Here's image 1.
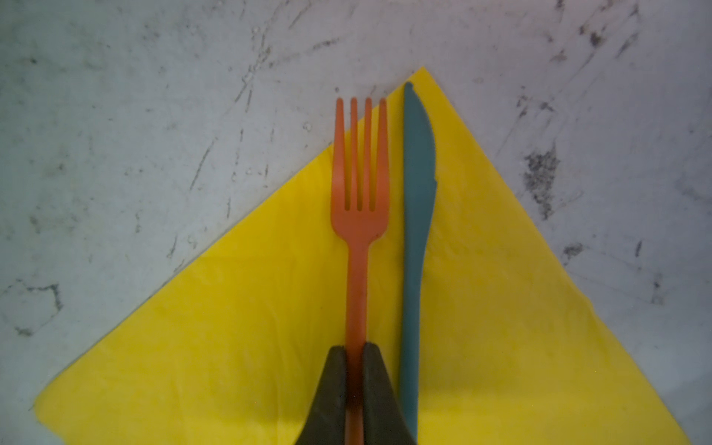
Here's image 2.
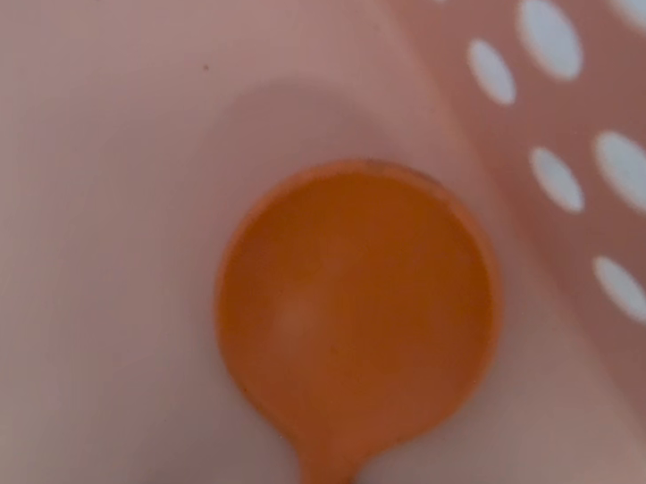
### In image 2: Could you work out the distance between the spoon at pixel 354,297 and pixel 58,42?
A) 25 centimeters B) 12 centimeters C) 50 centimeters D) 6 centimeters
D)

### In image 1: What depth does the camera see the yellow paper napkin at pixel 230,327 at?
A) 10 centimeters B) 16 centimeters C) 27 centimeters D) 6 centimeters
A)

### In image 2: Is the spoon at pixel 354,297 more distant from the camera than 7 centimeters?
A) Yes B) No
A)

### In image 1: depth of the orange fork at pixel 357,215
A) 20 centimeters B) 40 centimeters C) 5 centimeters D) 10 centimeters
D)

